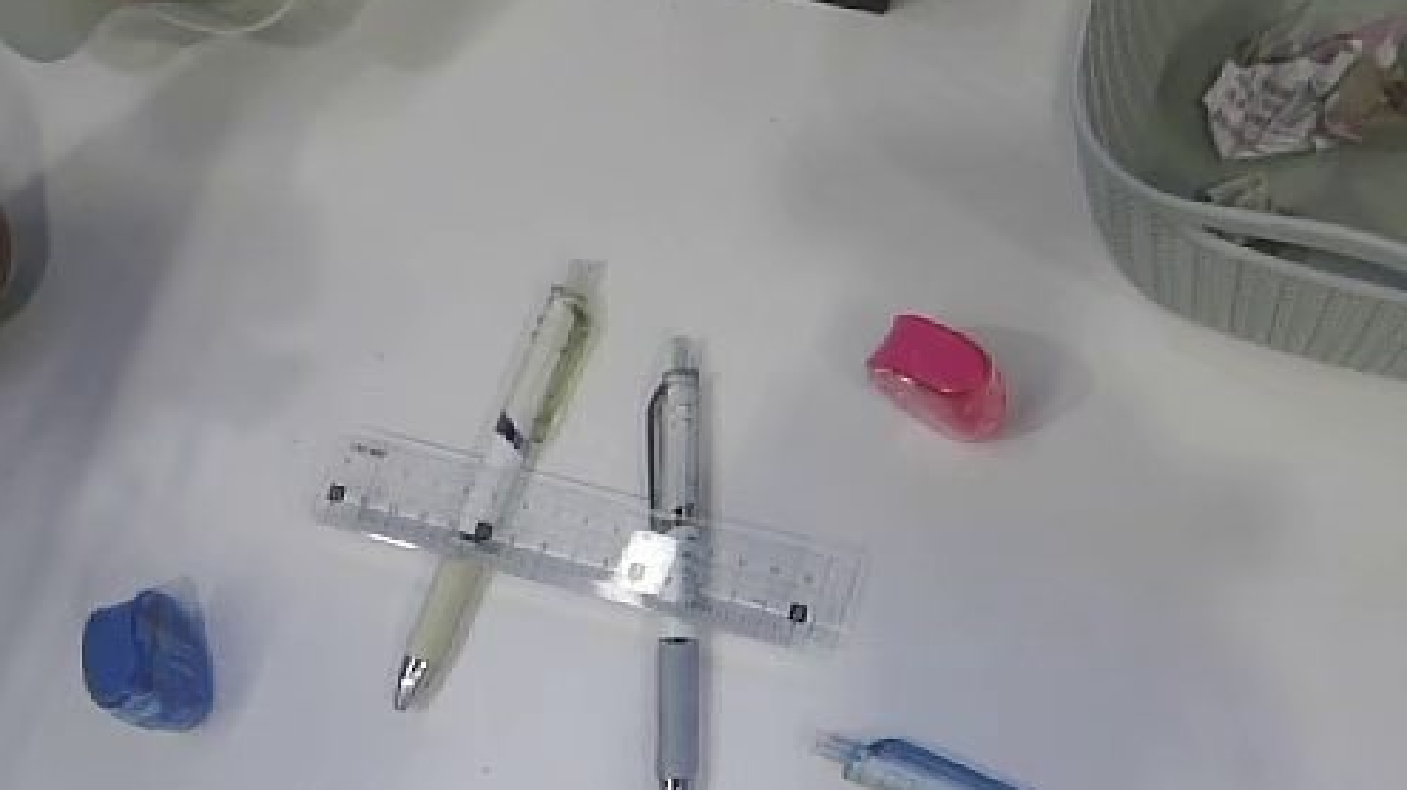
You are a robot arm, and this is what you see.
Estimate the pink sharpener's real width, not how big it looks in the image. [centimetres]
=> 3.9
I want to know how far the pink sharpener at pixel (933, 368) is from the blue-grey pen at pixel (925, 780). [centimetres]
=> 11.2
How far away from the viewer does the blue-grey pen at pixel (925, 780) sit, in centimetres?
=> 37.7
